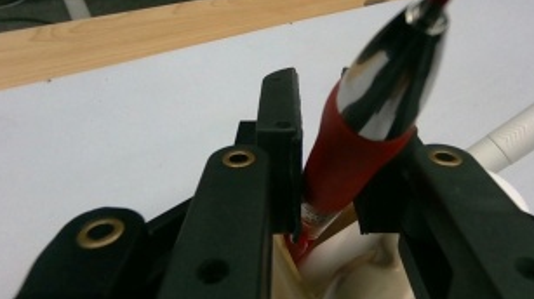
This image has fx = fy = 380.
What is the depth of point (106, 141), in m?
0.23
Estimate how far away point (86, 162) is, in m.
0.21
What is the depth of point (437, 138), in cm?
27.4
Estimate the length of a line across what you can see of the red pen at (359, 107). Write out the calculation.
Physical size ~ 1.7 cm
Edges: (334, 88), (405, 144)
Size in pixels = sqrt((405 - 334)**2 + (144 - 88)**2) = 90 px
